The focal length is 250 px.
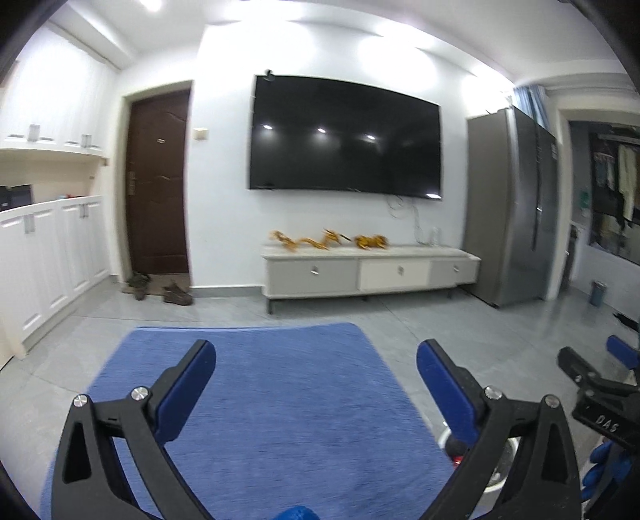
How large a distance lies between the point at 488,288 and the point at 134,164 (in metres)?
3.674

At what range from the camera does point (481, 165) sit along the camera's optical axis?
5.597 feet

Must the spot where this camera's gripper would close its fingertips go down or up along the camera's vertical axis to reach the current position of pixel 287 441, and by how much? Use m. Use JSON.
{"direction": "down", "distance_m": 0.207}

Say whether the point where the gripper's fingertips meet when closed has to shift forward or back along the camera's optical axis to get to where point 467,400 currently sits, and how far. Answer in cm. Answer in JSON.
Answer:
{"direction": "back", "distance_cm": 6.3}

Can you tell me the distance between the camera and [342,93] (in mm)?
1472

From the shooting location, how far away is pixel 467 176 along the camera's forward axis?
6.308 feet

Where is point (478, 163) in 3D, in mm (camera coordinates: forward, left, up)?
(1741, -1489, 977)

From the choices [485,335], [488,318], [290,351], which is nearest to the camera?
[290,351]

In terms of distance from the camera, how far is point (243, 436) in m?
0.283

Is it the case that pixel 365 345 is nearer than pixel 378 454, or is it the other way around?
pixel 378 454

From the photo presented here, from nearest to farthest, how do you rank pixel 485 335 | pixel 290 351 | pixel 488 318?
1. pixel 290 351
2. pixel 485 335
3. pixel 488 318

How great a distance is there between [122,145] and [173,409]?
2.921 meters

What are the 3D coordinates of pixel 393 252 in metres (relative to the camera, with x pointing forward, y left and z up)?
(1.741, -0.564, 0.131)

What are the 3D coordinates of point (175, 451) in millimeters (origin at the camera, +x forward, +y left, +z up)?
(229, 197, -253)

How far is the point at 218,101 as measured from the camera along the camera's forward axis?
1396mm

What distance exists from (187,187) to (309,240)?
3.293 ft

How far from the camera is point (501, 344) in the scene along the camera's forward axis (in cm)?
120.2

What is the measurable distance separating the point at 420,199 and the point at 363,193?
532 mm

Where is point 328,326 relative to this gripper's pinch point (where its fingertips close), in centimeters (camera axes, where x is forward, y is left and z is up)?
(47.9, -3.1, -10.8)

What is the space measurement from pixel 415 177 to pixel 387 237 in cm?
54.9

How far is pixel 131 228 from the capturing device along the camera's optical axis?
81.86 inches

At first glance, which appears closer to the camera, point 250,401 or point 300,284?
point 250,401

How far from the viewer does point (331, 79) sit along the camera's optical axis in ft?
4.673

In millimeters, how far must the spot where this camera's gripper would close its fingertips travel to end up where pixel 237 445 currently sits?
274

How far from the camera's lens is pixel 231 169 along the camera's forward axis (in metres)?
1.576

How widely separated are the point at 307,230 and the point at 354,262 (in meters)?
0.429

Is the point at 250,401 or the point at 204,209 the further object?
the point at 204,209
